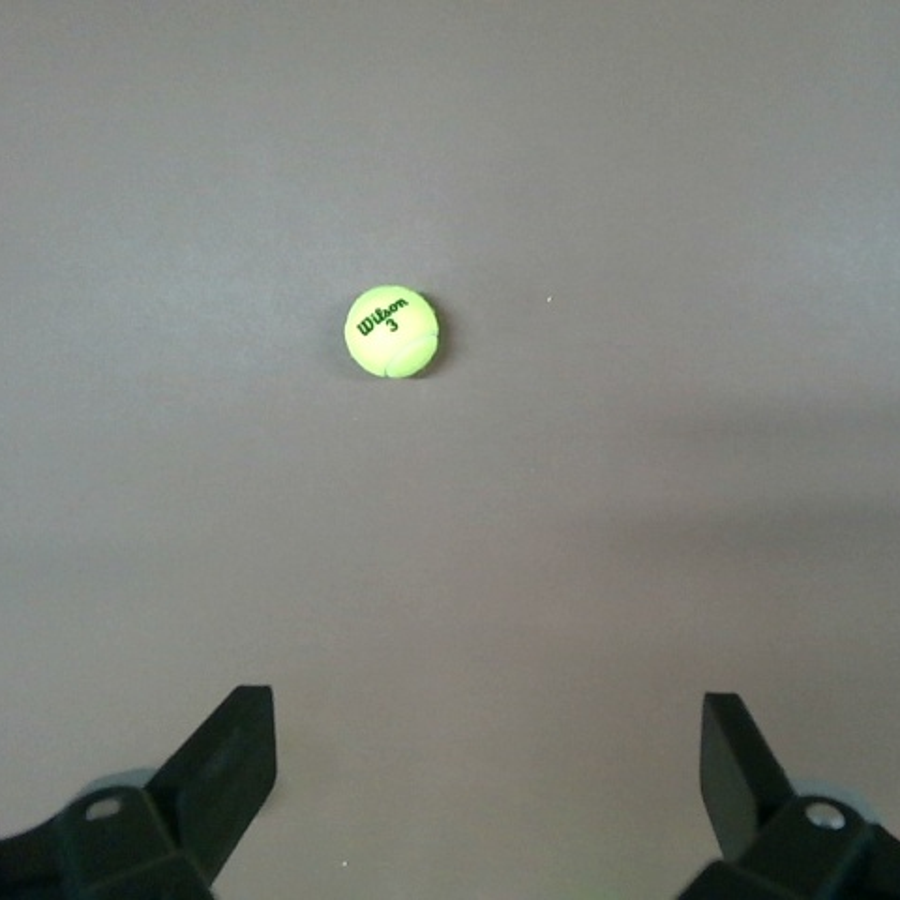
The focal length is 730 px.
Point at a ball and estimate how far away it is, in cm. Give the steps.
Position in the image: (392, 330)
Edges: (344, 331), (439, 331)
Apparent size = 439 - 344 = 95 px
Actual size ≈ 6.9 cm
Depth = focal length · actual size / apparent size = 730 · 6.9 / 95 = 53.0 cm
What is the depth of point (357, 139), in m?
0.55
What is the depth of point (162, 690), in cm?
62.3
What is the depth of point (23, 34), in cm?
54.0
